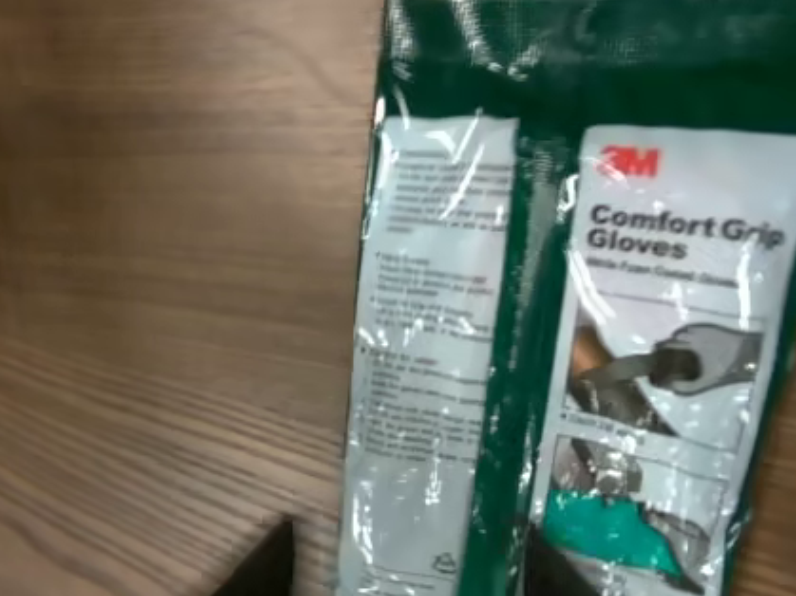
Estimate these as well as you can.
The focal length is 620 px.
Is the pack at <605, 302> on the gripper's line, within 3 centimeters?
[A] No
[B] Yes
A
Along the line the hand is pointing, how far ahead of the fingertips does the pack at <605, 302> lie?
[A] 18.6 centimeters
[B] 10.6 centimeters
B
